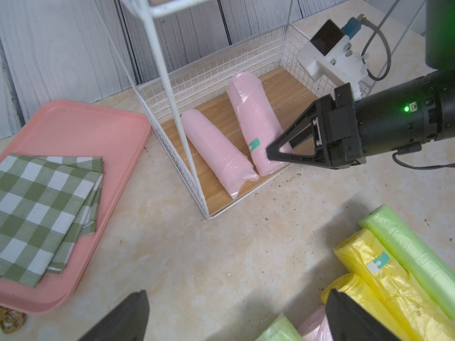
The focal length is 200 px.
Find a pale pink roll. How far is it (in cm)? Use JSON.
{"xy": [229, 164], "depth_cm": 26.2}
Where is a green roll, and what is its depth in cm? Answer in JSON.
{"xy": [447, 289], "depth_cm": 21.3}
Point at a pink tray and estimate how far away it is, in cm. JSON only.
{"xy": [69, 128], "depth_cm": 34.8}
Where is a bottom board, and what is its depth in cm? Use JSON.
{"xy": [288, 94], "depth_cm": 38.0}
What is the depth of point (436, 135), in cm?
16.4
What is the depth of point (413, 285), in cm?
21.3
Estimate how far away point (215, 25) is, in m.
0.42
